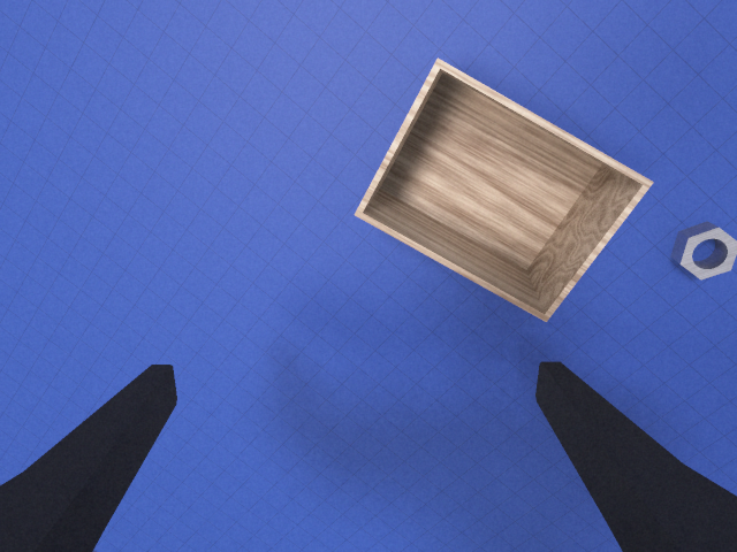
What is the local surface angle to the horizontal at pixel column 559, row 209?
Roughly 1°
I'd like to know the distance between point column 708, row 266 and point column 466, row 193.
Roughly 3 inches
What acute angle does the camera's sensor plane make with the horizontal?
Roughly 22°
